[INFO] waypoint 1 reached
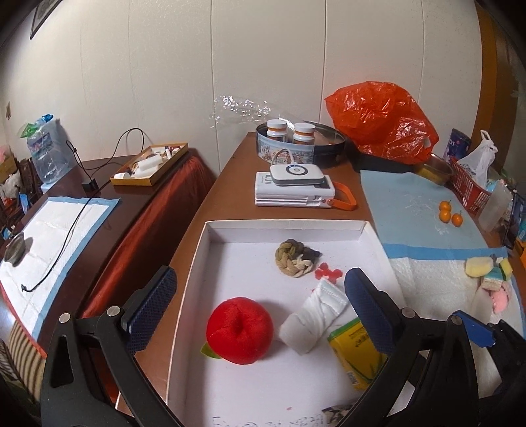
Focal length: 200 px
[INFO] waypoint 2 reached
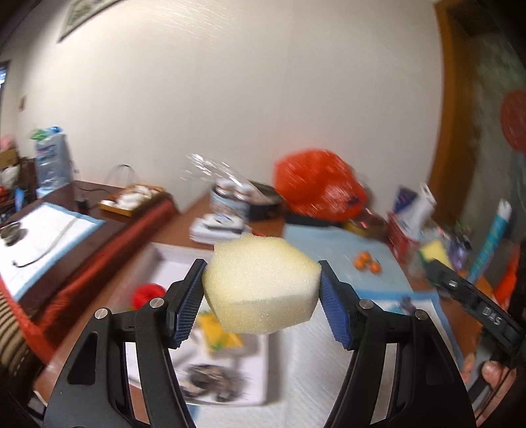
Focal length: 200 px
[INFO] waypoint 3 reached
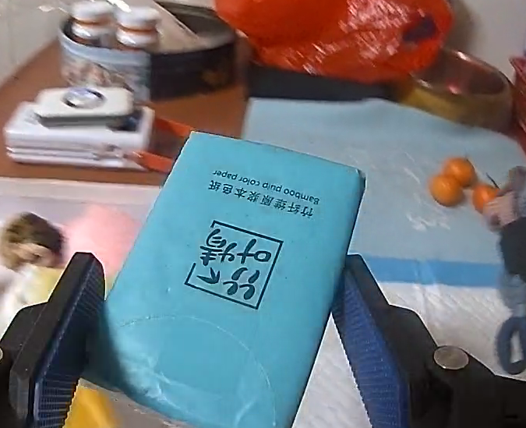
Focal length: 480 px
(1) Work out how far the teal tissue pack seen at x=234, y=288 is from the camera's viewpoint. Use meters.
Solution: 0.104
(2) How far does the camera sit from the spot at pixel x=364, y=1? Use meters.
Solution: 0.546
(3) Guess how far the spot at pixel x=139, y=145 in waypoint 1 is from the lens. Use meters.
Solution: 0.809
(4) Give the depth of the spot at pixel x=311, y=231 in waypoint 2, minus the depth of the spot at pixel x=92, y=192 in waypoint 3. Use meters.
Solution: 0.245
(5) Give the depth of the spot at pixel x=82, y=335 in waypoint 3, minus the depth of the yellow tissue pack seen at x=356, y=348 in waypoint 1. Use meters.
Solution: -0.046
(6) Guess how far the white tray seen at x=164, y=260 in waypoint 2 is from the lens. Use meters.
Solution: 0.426
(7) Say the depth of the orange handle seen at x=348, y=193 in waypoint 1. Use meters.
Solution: 0.403
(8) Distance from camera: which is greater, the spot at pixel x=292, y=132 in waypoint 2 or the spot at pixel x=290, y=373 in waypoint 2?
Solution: spot at pixel x=292, y=132 in waypoint 2
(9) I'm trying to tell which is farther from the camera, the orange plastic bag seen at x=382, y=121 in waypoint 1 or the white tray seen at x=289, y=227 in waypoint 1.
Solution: orange plastic bag
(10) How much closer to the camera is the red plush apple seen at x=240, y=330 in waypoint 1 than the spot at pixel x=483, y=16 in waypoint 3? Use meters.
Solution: 0.606
